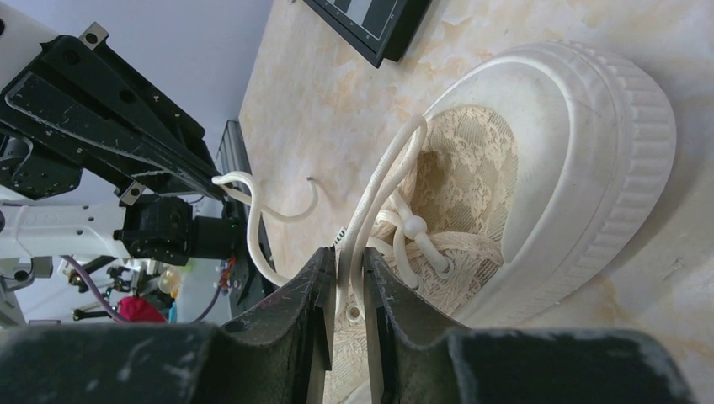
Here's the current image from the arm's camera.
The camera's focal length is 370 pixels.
**Question:** How far is point column 220, row 369 from me, looking through this camera? Round it. Use a full sentence.
**Answer:** Point column 220, row 369 has a depth from the camera of 3cm.

**Question:** Where along the depth axis is point column 118, row 66, counting from the camera? Round it. Use a full sentence.
**Answer:** The depth of point column 118, row 66 is 24cm.

**Question:** closer one? point column 542, row 162 / point column 187, row 82
Use a full sentence.
**Answer:** Checking point column 542, row 162 against point column 187, row 82, the one with less depth is point column 542, row 162.

